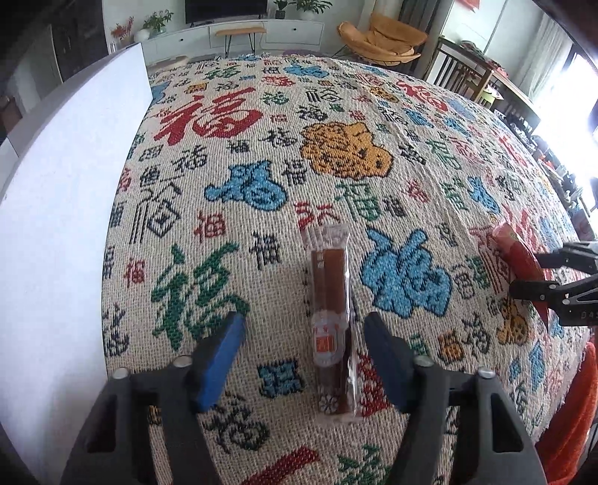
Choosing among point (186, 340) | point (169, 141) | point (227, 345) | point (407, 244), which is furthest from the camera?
point (169, 141)

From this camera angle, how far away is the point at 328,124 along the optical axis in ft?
0.698

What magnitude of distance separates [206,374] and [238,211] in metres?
0.109

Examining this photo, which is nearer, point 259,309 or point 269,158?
point 259,309

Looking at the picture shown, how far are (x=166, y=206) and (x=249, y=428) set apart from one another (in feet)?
0.515

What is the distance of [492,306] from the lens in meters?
0.143

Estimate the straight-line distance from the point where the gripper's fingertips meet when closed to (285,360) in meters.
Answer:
0.028

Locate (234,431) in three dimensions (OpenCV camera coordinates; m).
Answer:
(-0.036, 0.093, 0.093)

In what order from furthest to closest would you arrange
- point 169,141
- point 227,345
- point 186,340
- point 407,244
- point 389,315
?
point 169,141 → point 407,244 → point 389,315 → point 186,340 → point 227,345

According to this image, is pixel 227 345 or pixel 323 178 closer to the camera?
pixel 227 345

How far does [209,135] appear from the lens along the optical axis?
0.607 ft

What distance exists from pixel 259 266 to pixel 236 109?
0.192 meters

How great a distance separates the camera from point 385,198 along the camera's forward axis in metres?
0.175

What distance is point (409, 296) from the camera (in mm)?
140

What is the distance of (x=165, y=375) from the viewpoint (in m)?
0.061

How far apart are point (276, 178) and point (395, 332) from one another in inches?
5.42

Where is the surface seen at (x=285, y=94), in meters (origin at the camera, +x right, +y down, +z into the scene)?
(-0.021, -0.203, 0.236)

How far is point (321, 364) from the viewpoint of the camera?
103 mm

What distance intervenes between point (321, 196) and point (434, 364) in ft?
0.439

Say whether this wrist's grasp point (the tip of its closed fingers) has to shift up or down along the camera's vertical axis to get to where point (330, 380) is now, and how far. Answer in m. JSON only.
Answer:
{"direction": "down", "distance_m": 0.025}

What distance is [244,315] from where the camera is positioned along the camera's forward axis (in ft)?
0.397

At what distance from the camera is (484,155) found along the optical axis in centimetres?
26.2

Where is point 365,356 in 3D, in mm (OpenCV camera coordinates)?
(36, 58, 120)

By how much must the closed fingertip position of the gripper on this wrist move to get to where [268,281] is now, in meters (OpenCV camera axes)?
(-0.019, -0.021, 0.001)

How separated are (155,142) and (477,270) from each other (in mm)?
326

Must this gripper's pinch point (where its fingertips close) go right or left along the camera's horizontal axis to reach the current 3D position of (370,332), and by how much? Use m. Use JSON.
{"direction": "right", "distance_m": 0.032}

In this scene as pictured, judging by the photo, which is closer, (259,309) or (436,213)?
(259,309)
